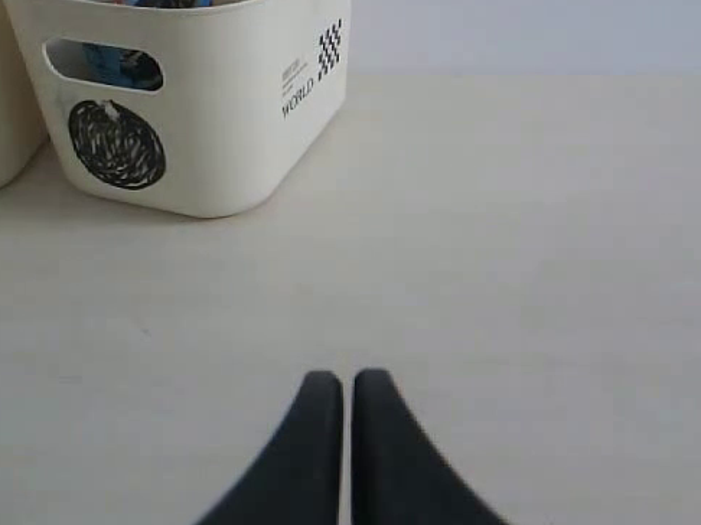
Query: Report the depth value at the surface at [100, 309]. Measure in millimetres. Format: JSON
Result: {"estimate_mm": 401}
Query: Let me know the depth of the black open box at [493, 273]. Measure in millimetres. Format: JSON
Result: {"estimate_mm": null}
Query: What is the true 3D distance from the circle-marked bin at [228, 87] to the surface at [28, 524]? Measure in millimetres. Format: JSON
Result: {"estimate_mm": 240}
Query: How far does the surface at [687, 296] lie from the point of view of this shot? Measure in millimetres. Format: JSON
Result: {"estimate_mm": 408}
